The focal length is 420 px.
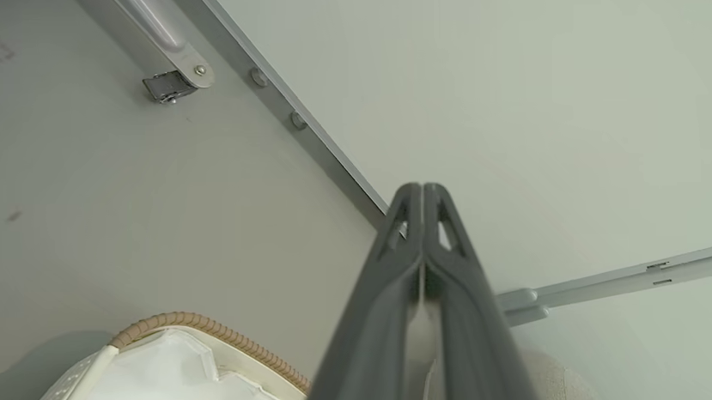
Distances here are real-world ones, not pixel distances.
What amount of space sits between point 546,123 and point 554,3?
18.3cm

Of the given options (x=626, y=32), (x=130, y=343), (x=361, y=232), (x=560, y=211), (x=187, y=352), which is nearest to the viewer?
(x=130, y=343)

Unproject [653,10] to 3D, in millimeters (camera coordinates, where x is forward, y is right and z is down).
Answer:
(464, 375, -240)

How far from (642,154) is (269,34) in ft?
2.012

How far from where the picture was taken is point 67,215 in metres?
0.481

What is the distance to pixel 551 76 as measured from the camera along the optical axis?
22.09 inches

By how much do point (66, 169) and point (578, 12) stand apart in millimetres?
642

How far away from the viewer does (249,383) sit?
1.515 feet

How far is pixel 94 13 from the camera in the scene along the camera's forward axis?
56.8cm

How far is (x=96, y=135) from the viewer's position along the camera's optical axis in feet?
1.738

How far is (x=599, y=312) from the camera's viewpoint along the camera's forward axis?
87.5 cm

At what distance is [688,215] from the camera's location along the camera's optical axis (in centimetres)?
65.3

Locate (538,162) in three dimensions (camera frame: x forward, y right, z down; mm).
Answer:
(662, 306, -63)

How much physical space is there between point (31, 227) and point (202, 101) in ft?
0.951

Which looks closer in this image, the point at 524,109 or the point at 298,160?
the point at 524,109

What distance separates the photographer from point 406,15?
1.844 feet

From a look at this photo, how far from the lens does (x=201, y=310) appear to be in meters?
0.561

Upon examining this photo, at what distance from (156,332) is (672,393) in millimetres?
1249

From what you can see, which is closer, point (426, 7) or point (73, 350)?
point (73, 350)

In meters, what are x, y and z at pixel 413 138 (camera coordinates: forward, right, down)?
(0.700, 0.100, -0.106)

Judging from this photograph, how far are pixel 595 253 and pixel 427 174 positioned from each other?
36.9cm

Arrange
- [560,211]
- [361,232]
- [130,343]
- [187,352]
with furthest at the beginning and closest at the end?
[361,232] → [560,211] → [187,352] → [130,343]

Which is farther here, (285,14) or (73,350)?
(285,14)
